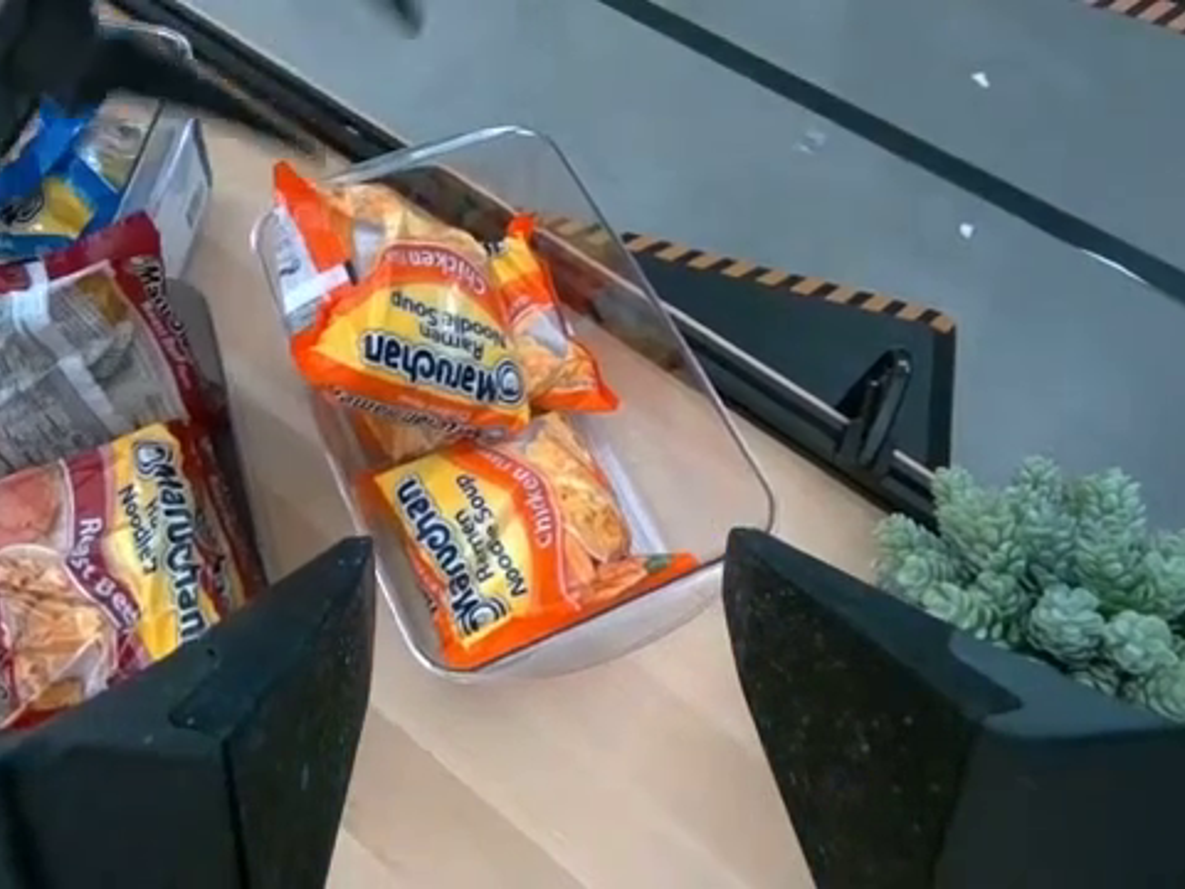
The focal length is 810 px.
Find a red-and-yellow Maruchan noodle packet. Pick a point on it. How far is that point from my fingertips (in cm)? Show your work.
Where the fingertips would meet: pixel (555, 577), depth ≈ 10.9 cm
Red-and-yellow Maruchan noodle packet: pixel (509, 522), depth ≈ 37.2 cm
Ahead = object depth − fingertip depth = 37.2 − 10.9 = 26.3 cm
Right of the fingertips ≈ 0.4 cm
Down from the fingertips ≈ 1.9 cm
Straight-line distance = √(ahead² + right² + down²) = √(26.3² + 0.4² + 1.9²) = 26.4 cm
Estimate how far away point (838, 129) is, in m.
1.668
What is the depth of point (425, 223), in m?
0.378
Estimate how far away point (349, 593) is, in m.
0.089
